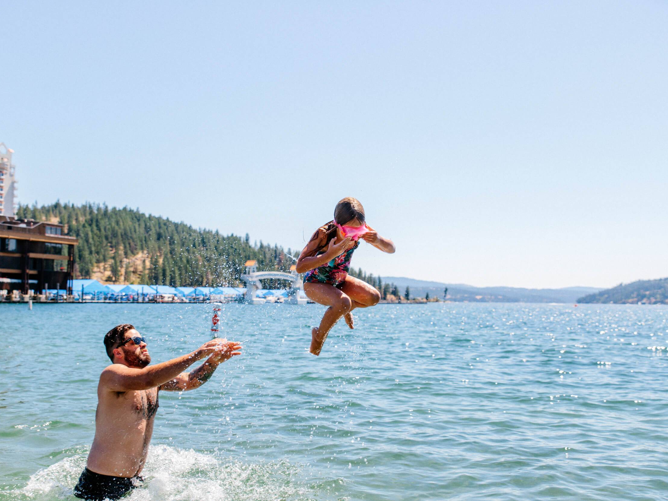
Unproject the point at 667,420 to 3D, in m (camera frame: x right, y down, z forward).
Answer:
(8.35, 4.27, 13.26)

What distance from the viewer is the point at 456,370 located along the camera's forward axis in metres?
21.3

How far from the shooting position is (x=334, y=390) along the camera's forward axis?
15.5m

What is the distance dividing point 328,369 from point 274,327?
2205cm

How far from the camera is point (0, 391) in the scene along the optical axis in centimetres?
1428

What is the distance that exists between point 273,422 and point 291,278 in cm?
339

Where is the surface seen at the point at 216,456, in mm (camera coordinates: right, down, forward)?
(-2165, 3796, 9507)

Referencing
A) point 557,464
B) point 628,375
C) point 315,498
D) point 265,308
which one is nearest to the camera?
point 315,498

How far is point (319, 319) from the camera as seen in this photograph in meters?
54.6

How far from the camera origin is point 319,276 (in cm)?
683

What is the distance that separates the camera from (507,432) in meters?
11.6

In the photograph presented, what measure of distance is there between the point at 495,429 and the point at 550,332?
4454 cm

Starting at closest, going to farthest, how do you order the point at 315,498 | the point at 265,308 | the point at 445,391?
the point at 315,498 → the point at 445,391 → the point at 265,308

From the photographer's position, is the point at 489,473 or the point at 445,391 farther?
the point at 445,391

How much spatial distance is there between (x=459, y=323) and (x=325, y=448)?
61.5 m

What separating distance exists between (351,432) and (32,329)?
31730 mm

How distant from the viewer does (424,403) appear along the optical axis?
14.5 m

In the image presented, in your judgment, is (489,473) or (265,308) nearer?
(489,473)

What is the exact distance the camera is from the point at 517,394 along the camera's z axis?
16.2 meters

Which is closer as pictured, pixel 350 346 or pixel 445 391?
pixel 445 391

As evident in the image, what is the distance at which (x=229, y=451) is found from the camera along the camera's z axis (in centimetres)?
981

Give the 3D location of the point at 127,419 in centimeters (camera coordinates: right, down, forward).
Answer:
(-239, 195, 593)

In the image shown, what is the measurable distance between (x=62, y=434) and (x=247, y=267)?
6354 mm
